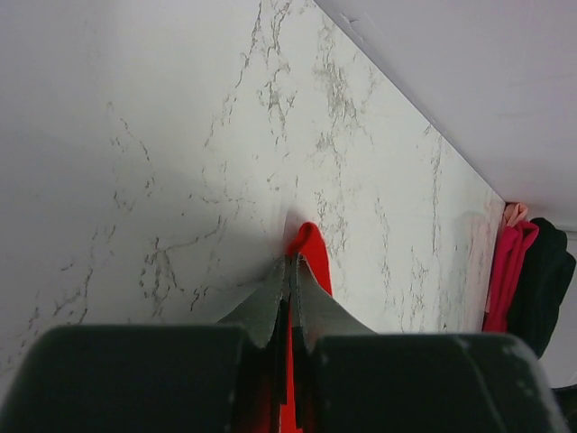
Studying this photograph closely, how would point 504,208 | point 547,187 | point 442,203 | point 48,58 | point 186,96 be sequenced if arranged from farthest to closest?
point 504,208 > point 547,187 > point 442,203 > point 186,96 > point 48,58

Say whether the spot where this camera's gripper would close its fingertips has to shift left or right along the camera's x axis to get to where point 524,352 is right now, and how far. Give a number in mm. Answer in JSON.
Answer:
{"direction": "right", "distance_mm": 23}

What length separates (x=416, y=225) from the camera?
0.276 m

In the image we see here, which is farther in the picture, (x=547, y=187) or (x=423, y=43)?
(x=547, y=187)

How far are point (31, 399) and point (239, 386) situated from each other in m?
0.018

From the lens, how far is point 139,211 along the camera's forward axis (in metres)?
0.101

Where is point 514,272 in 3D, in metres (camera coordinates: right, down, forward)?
(0.342, 0.085, 0.543)

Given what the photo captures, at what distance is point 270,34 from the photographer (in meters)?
0.133

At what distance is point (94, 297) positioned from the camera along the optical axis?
9.4 cm

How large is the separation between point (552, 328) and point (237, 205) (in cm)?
72.1

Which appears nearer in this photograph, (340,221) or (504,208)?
(340,221)

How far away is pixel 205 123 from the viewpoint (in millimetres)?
115

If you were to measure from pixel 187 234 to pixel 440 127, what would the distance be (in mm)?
247

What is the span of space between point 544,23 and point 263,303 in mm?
166

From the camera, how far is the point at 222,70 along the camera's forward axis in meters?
0.118

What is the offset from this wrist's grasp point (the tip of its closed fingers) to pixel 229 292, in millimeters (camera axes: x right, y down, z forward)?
(-22, 9, -17)

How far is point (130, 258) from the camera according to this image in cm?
10.1

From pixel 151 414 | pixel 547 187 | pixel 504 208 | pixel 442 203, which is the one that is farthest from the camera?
pixel 504 208

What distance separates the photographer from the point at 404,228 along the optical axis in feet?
0.842

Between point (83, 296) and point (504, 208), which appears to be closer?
point (83, 296)

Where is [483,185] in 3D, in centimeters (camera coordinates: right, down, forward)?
(24.1, -4.1, 44.5)

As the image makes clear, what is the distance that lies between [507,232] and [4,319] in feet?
2.041

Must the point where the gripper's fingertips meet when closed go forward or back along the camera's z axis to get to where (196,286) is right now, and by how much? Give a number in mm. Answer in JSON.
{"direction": "back", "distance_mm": 30}

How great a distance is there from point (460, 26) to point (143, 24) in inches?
5.44

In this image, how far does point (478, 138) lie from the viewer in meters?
0.304

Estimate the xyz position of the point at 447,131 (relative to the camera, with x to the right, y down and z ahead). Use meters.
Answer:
(0.130, -0.073, 0.296)

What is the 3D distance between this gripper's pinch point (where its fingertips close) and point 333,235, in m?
0.042
